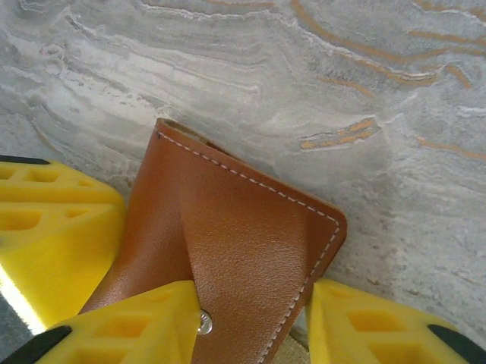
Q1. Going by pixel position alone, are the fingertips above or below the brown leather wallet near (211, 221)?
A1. below

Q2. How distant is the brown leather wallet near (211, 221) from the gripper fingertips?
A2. 1 inch

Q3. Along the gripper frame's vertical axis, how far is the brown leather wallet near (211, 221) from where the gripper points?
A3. up: 2.4 cm

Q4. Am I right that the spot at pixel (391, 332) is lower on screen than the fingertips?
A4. yes

